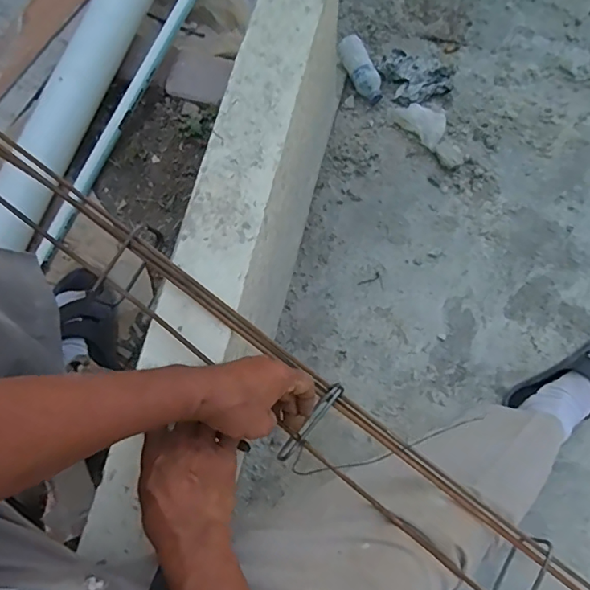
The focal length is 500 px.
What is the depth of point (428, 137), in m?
1.077
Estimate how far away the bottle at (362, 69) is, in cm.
113.5
